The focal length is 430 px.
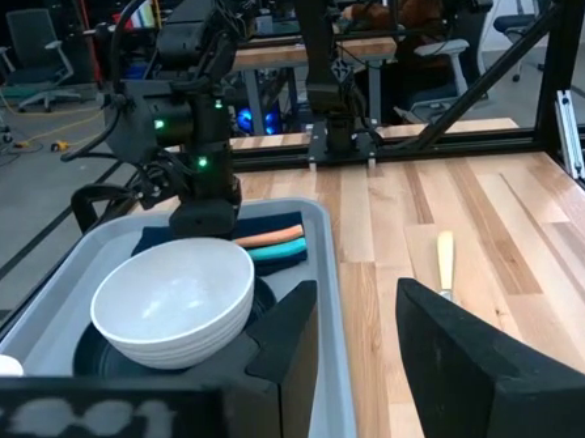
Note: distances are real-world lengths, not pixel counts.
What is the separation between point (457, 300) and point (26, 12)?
547.6cm

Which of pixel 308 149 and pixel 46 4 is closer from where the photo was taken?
pixel 308 149

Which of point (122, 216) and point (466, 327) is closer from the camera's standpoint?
point (466, 327)

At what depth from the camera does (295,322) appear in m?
0.078

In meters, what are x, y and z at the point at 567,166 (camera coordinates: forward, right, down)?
(0.650, 0.443, -0.085)

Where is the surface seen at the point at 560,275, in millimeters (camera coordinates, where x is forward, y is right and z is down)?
(455, 303, 63)

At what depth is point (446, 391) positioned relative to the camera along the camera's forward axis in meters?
0.071

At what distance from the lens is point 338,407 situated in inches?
13.38

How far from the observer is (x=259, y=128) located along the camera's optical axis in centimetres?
236.6

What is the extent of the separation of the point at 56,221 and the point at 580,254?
2716mm

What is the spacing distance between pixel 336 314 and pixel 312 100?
40.5 cm

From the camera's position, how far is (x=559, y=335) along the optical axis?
1.264ft

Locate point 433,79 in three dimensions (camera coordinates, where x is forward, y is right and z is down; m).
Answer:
(1.992, 0.679, -0.672)

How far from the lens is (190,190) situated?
468 millimetres

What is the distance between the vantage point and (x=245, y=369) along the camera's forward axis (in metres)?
0.062

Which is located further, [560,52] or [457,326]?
[560,52]

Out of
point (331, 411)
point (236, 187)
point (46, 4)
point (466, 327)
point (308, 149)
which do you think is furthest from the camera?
point (46, 4)

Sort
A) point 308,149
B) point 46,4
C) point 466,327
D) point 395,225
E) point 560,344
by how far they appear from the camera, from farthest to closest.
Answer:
point 46,4 > point 308,149 > point 395,225 > point 560,344 > point 466,327

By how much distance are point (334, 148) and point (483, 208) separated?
0.957 feet

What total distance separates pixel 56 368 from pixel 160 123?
0.266m

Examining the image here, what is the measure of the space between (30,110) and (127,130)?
17.467 ft

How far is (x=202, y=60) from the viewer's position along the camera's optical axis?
0.434m

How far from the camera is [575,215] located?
54.9 cm
